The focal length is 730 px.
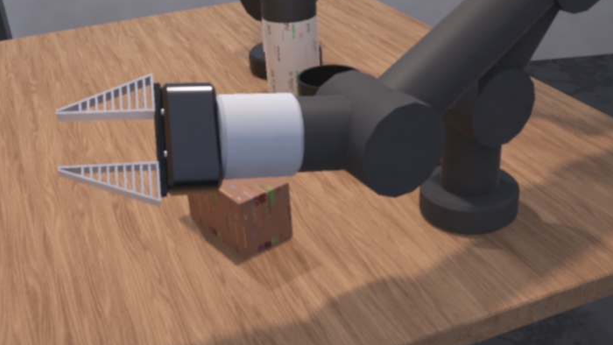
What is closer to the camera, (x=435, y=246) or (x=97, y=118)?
(x=97, y=118)

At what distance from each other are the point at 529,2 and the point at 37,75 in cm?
92.1

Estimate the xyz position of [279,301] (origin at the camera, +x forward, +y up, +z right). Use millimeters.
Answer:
(695, -123, -26)

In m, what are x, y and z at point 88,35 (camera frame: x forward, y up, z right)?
(1.478, 0.279, -0.445)

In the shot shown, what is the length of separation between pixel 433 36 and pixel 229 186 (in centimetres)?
26.4

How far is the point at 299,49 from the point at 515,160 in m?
0.322

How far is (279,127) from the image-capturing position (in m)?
0.561

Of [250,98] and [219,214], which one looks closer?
[250,98]

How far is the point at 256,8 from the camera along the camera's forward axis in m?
1.160

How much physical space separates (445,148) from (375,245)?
0.127 meters

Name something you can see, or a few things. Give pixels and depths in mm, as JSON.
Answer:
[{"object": "box", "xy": [246, 213], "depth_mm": 738}]

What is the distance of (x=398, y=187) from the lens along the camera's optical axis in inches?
23.46

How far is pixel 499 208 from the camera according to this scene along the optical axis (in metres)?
0.759

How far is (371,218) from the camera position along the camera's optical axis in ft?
2.669

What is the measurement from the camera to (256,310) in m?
0.686

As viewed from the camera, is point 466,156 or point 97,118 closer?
point 97,118

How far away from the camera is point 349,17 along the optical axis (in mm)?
1477

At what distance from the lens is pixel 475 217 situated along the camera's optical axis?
759 mm
